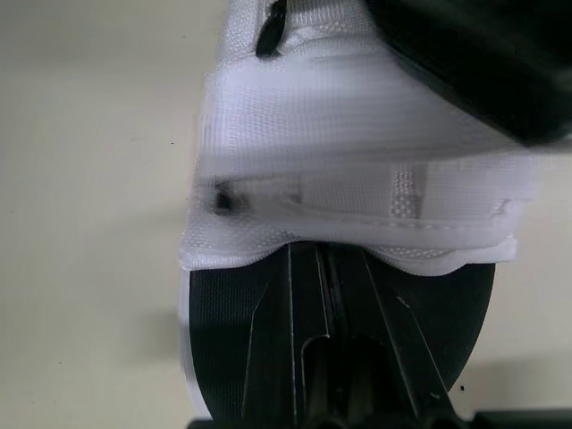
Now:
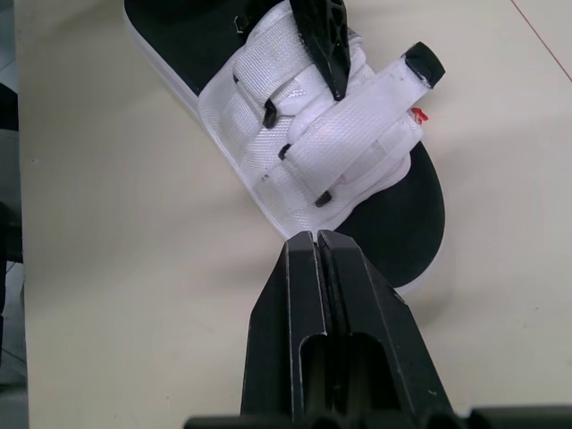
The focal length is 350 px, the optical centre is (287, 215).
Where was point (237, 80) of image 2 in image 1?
moved
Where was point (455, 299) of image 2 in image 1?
out of view
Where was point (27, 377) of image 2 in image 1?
out of view
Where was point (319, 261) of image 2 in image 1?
on the gripper
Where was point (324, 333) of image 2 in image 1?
on the gripper
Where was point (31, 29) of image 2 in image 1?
out of view
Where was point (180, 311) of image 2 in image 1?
out of view
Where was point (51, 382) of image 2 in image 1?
out of view
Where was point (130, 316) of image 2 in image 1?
out of view
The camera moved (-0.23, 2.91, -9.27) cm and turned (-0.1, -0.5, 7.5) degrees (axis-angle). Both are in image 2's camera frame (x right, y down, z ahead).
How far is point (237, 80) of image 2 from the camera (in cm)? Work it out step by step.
Same point in image 1: it moved, so can't triangulate
Estimated depth ≈ 16.2 cm
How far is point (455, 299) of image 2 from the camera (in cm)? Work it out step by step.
Same point in image 1: out of view, so can't triangulate
Estimated depth ≈ 18.6 cm
